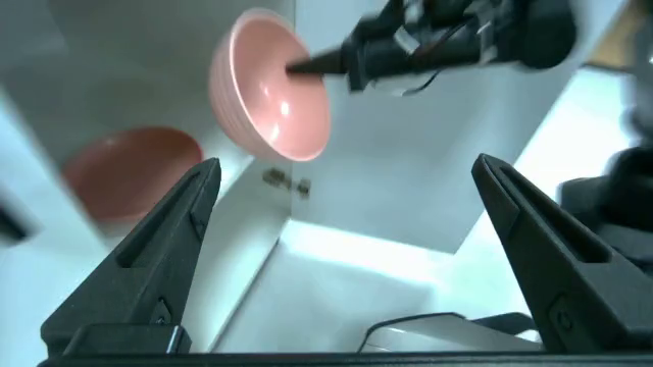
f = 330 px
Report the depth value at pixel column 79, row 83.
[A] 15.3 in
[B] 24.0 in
B
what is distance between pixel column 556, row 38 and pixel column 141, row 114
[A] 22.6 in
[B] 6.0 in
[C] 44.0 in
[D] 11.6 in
A
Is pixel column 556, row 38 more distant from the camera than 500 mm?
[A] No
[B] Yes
A
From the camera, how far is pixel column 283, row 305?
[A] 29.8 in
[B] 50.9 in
A
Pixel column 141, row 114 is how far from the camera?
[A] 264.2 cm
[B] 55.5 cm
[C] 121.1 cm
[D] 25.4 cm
B
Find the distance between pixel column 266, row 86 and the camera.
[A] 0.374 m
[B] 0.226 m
A
